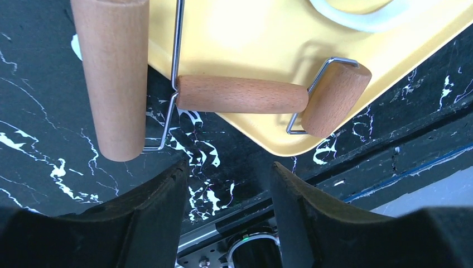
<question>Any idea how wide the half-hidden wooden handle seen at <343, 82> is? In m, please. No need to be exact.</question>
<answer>0.03</answer>
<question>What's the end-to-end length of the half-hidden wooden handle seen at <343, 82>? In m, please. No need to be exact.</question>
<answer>0.06</answer>
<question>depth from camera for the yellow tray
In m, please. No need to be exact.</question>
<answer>0.16</answer>
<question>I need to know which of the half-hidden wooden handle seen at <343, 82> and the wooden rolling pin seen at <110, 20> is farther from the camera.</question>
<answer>half-hidden wooden handle</answer>
